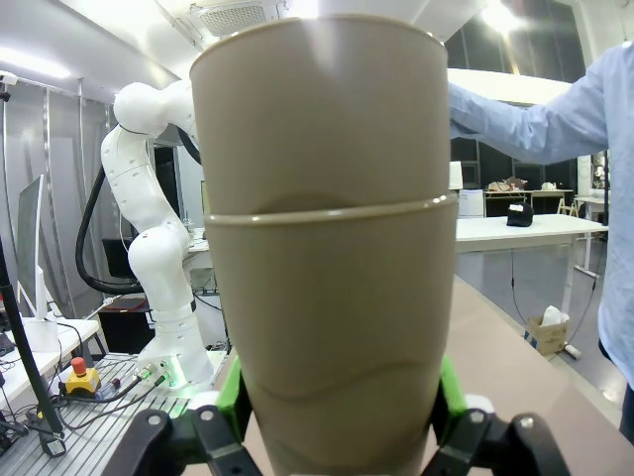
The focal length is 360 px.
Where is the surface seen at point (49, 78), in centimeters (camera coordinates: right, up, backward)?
(-267.6, 175.0, -252.7)

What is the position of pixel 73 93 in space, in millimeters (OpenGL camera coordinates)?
(-2669, 1760, -2998)

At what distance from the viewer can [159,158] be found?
5.402 m

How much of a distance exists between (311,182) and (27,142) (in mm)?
3771

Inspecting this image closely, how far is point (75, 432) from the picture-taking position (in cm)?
59.0

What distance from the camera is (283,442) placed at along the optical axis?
11.0 centimetres

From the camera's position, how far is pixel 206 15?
2345mm

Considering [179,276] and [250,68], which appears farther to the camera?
[179,276]

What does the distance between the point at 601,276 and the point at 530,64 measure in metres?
3.805

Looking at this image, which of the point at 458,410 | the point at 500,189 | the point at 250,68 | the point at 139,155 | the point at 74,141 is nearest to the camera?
the point at 250,68

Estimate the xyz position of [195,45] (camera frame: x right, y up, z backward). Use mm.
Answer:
(-1136, 1981, -2851)

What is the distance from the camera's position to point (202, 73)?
82mm

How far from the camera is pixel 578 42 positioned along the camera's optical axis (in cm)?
424.5

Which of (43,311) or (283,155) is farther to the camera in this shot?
(43,311)

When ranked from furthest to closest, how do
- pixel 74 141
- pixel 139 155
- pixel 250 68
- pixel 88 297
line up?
pixel 88 297 → pixel 74 141 → pixel 139 155 → pixel 250 68

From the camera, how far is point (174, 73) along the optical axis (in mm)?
3485

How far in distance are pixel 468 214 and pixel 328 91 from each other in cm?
517.6

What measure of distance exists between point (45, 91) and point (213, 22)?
6.214 feet

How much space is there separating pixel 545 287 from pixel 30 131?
5348mm

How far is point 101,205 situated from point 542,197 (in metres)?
7.133

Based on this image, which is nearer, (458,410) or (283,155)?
(283,155)

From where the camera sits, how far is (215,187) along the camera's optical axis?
0.091m

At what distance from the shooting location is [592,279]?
292.4 cm
